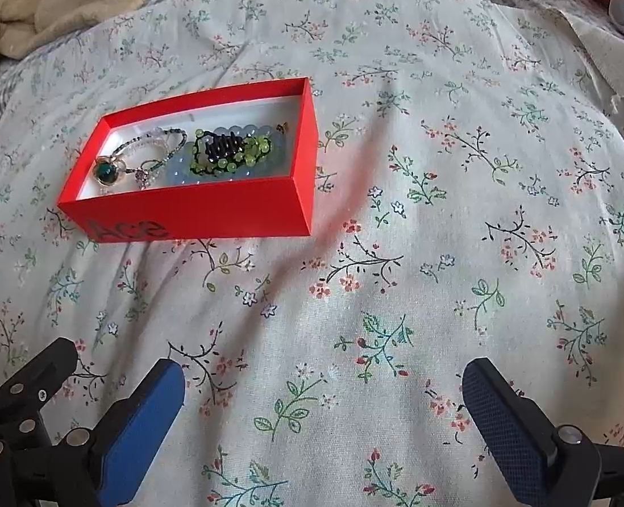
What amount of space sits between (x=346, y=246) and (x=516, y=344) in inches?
4.67

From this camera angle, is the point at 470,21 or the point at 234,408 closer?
the point at 234,408

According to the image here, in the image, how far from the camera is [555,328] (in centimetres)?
17.2

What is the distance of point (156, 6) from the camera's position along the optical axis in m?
0.406

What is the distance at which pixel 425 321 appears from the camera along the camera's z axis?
18.8 centimetres

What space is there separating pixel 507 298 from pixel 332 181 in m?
0.142

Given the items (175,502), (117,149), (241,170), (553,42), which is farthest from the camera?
(553,42)

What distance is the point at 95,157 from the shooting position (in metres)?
0.239

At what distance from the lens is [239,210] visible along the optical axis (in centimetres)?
20.0

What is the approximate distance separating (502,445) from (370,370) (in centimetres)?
10.8

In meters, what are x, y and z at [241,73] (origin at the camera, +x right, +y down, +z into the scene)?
(-0.075, -0.189, 0.329)

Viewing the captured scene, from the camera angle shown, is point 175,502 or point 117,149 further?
point 117,149

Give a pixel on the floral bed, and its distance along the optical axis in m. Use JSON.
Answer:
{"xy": [450, 222], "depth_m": 0.216}

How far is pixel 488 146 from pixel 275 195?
179 mm

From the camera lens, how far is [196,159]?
0.215 m

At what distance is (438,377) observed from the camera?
17.2 centimetres

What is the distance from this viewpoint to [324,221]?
22.7 cm

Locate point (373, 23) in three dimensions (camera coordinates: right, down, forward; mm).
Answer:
(73, -286, 362)
